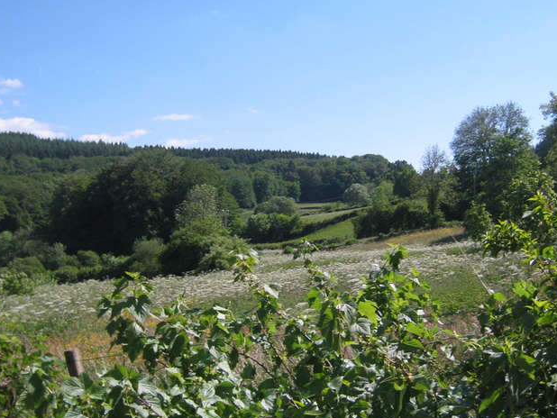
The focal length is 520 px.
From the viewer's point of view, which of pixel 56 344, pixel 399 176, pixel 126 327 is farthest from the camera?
pixel 399 176

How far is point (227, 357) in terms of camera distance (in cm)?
291

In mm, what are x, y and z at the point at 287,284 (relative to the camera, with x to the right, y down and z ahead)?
(314, 2486, 17416)

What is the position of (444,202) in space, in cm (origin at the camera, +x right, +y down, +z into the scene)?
(1484, -61, 4534)

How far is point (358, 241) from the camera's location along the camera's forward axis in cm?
4108

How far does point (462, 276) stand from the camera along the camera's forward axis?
1391cm

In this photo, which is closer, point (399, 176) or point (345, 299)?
point (345, 299)

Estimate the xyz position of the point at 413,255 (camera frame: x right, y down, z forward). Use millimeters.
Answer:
(5830, 1989, 22147)

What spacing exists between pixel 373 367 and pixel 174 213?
60336 millimetres

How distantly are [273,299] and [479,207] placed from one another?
2176cm

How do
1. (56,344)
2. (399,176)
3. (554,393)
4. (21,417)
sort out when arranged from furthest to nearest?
(399,176)
(56,344)
(21,417)
(554,393)

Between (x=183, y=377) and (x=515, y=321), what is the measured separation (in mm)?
1658

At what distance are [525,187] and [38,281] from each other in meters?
29.8

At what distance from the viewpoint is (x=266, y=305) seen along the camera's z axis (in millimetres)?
2931

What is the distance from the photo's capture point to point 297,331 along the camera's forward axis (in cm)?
275

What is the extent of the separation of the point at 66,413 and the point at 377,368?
4.57ft

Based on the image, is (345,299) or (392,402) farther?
(345,299)

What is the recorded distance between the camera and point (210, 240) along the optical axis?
34.5 m

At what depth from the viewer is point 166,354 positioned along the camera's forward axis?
283cm

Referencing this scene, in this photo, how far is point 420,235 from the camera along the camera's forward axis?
37265 mm

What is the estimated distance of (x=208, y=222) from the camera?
39649mm

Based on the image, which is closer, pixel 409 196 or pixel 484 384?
pixel 484 384

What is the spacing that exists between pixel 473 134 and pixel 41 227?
54229 mm
